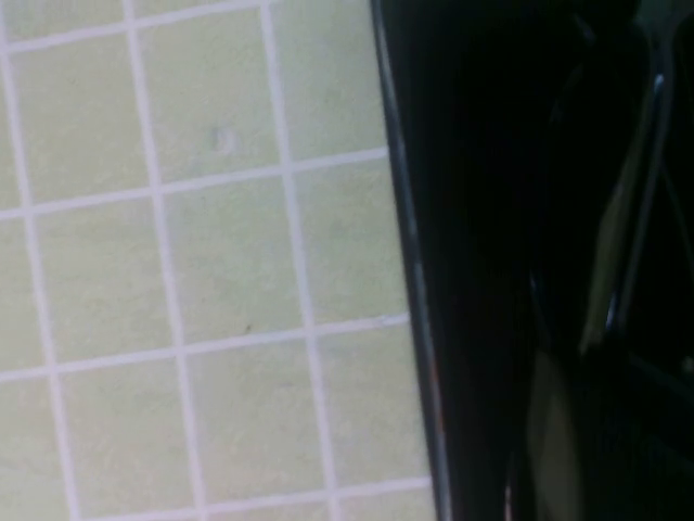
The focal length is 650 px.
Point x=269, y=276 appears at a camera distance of 19.0 cm.
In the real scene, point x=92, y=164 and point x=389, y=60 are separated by 9.1 cm, point to point.
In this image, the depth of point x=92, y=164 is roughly 19.3 cm.
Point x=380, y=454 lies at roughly 18.9 cm from the camera.
